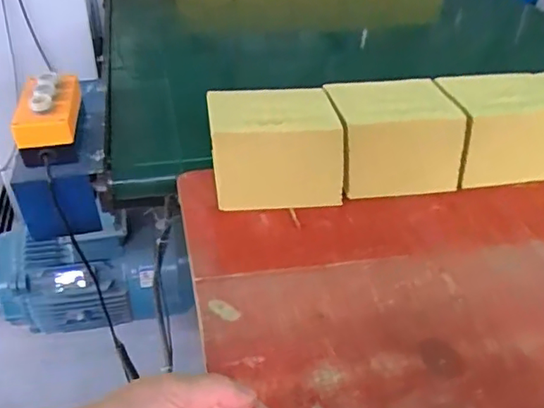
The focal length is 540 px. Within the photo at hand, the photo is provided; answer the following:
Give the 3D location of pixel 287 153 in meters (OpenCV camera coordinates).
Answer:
(0.019, -0.063, 0.678)

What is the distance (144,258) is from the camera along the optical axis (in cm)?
127.8

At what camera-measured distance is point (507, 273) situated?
65.0cm

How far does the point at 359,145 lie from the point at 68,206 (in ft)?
1.315

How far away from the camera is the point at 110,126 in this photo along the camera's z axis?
1.011m

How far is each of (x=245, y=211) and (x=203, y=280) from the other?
0.462ft

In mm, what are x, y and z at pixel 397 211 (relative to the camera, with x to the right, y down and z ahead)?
(167, 9, 726)

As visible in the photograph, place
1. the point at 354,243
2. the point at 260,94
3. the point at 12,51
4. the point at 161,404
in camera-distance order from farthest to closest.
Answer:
the point at 12,51 → the point at 260,94 → the point at 354,243 → the point at 161,404

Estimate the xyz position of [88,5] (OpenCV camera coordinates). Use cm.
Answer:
(-48.1, -51.8, 143.5)

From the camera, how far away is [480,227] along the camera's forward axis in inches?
28.26

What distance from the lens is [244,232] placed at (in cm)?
66.4

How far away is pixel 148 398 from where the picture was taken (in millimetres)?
314

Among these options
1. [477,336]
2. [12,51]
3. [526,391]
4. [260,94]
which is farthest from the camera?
[12,51]

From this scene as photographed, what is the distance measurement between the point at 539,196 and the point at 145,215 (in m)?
0.806

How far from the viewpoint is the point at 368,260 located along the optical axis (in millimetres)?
644

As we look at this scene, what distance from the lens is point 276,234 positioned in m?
0.671

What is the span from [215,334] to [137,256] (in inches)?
30.68

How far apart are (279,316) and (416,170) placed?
302 millimetres

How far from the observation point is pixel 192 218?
723 mm

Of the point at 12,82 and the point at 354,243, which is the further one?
the point at 12,82

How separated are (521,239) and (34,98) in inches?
26.16

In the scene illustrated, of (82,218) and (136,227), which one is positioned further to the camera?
(136,227)
